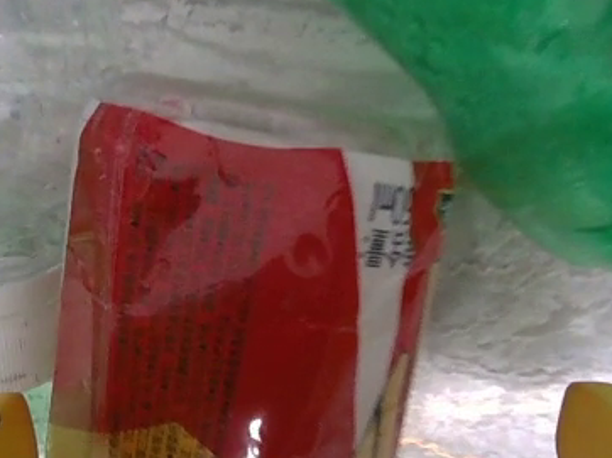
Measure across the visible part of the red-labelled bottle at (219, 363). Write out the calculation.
Real span: about 5.3 cm
Edge pixels: (60, 336), (408, 397)
Apparent span = sqrt((408 - 60)^2 + (397 - 336)^2) = 353 px
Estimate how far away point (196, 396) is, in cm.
8.7
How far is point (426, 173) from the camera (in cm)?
8.9
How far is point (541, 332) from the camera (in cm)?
13.7
